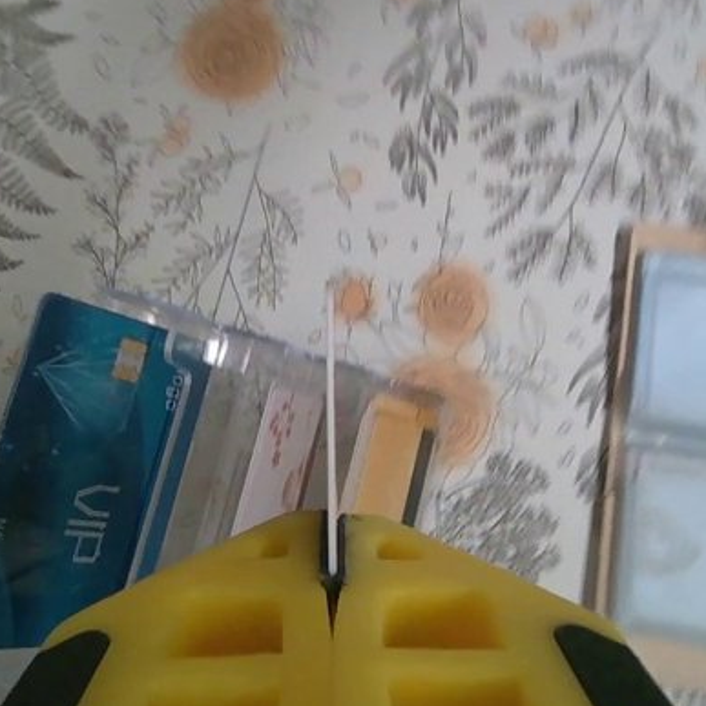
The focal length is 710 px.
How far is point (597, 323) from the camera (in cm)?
26.6
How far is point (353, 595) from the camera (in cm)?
6.9
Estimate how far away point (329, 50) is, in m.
0.300
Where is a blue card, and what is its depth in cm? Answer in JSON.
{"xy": [79, 484], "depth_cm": 18.2}
